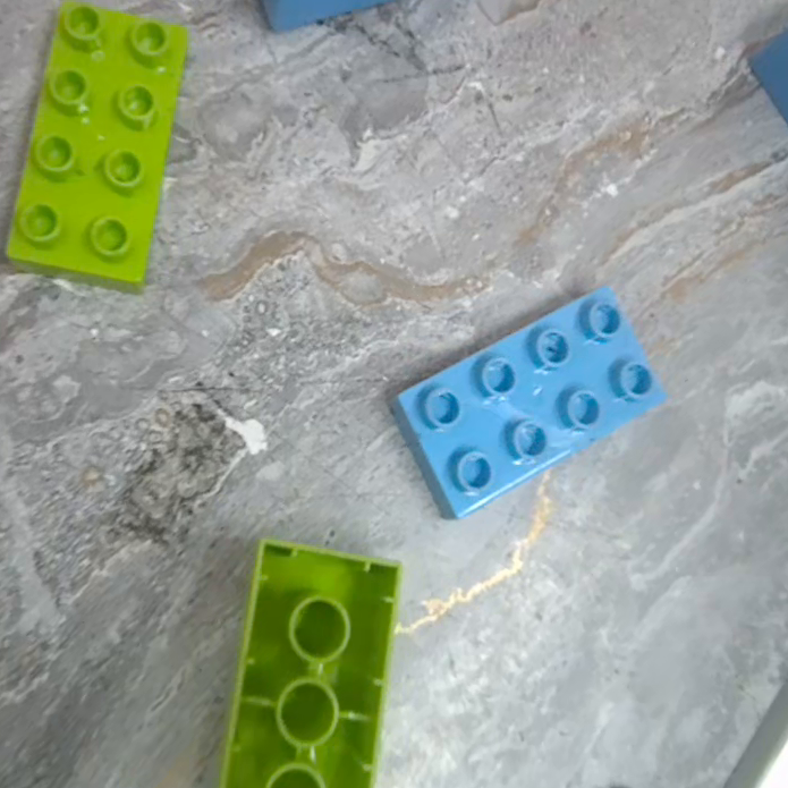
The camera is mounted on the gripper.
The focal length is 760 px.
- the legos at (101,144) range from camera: 18.4 cm.
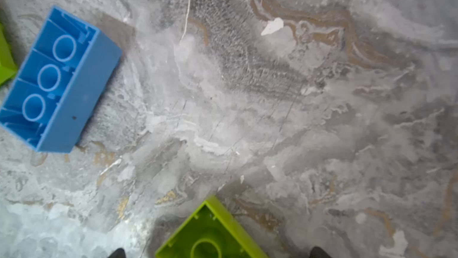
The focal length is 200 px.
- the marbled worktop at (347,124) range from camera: 10.2 cm.
